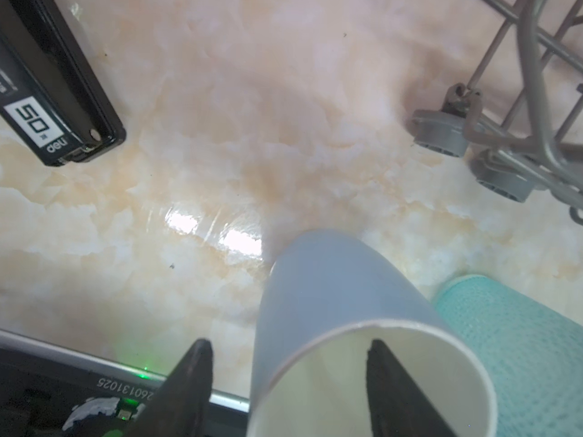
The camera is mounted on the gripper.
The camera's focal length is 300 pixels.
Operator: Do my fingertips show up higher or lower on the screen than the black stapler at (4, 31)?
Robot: lower
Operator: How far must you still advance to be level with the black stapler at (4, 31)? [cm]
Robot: 7.6
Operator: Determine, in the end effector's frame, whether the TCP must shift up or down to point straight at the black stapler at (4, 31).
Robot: up
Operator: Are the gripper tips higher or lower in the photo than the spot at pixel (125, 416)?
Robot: higher
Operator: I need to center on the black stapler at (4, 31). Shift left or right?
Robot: left
